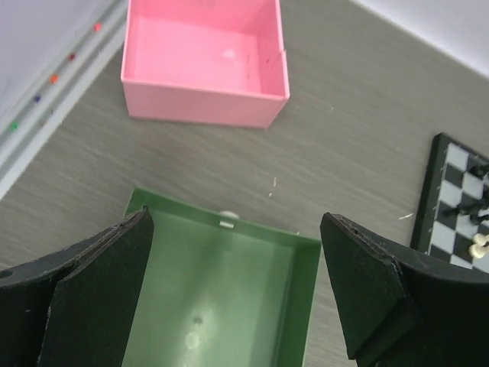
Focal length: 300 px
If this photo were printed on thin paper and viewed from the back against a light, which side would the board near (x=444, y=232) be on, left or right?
Left.
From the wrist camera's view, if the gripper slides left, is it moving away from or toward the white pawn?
Away from.
